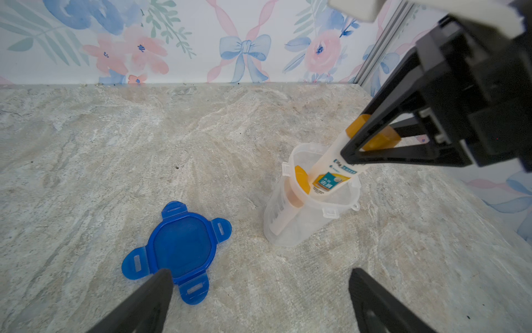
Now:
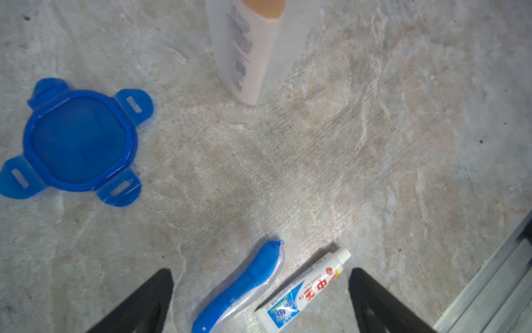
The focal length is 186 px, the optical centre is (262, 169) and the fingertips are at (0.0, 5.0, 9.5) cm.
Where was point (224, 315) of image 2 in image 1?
out of view
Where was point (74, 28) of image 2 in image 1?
[199, 177]
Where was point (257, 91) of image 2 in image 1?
[295, 238]
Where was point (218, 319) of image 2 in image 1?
out of view
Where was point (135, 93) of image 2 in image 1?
[223, 221]
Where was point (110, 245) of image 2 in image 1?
out of view
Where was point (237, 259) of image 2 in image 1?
out of view
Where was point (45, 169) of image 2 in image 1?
[154, 260]
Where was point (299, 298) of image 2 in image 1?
out of view
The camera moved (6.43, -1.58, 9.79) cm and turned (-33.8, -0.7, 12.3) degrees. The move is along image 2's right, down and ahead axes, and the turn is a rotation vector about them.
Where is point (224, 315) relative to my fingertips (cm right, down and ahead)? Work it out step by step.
Match in image 1: out of view, so can't triangulate
Estimated depth: about 15.9 cm
Right of the camera: about -3.3 cm
Down from the camera: about 11.7 cm
From the fingertips = (right, down, depth) - fingertips = (-3.3, 11.7, 15.9) - (0.0, 5.0, 9.5) = (-3.3, 6.7, 6.4) cm
Between the fingers? no
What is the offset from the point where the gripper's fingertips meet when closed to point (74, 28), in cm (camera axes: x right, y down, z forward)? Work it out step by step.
Match in image 1: (199, 177)
Lens distortion: small
With the camera's turn undone = (199, 177) rotated by (33.8, 0.7, -12.3) degrees = (183, 74)
Disparity in x = 183 - 74 = 109 px
Pixels from centre = 183 - 262 = -79 px
Depth = (focal length * move right - pixels from centre * move ahead) / disparity = (186 * 6.43 - (-79) * 9.79) / 109 = (1195.98 - (-773.41)) / 109 = 1969.39 / 109 = 18.1 cm
Right of the camera: about -18.2 cm
Down from the camera: about -12.9 cm
From the fingertips = (right, down, depth) - fingertips = (-18.2, -12.9, 18.1) - (0.0, 5.0, 9.5) = (-18.2, -17.9, 8.6) cm
Between the fingers? no
